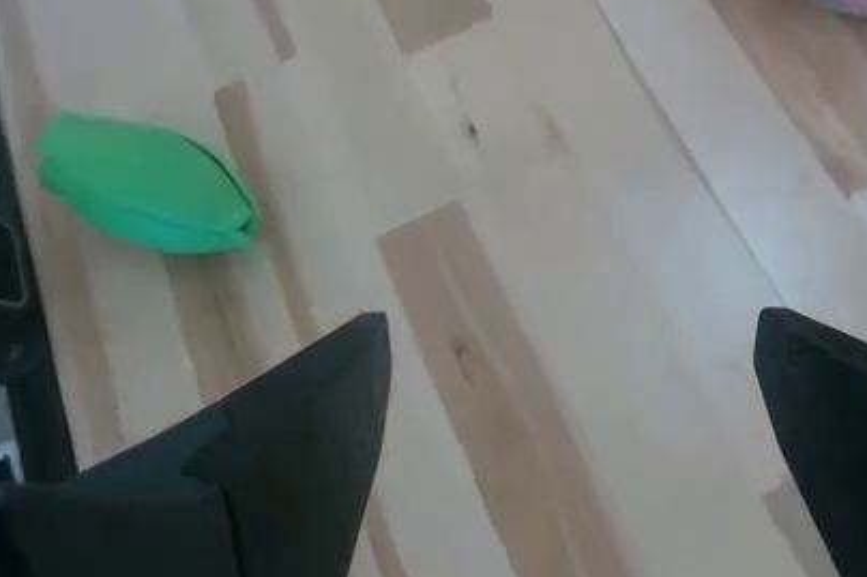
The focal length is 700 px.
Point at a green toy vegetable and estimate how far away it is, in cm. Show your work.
Position in the image: (142, 181)
Endpoints: (39, 148), (259, 222)
Apparent size = √((259 - 39)² + (222 - 148)²) = 232 px
Real size ≈ 8.8 cm
Depth = focal length × real size / apparent size = 700 × 8.8 / 232 = 26.6 cm
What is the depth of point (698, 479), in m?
0.247
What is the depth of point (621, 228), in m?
0.281
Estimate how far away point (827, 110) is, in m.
0.288
